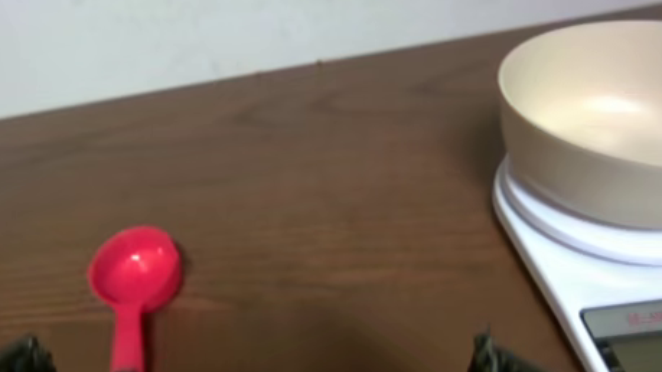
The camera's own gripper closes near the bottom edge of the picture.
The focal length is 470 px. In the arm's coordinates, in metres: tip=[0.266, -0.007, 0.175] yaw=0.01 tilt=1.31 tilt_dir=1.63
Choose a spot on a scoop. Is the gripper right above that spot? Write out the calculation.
Scoop: pixel (130, 326)
Where the gripper would land: below the image
Offset right in the image ≈ -0.115 m
Offset up in the image ≈ 0.129 m
Image right, in the arm's axes = (cos(yaw), sin(yaw)) = (cos(0.01), sin(0.01)) = (1.000, 0.010)
Image up, in the arm's axes = (-sin(yaw), cos(yaw)) = (-0.010, 1.000)
Move = offset right * image right + offset up * image up = -0.115 * (1.000, 0.010) + 0.129 * (-0.010, 1.000) = (-0.116, 0.128) m
New position = tip + move = (0.266, -0.007) + (-0.116, 0.128) = (0.150, 0.121) m
Length of the move = sqrt((-0.116)^2 + 0.128^2) = 0.173 m
Lined up (within 0.02 m)? 0.173 >= 0.02, so no
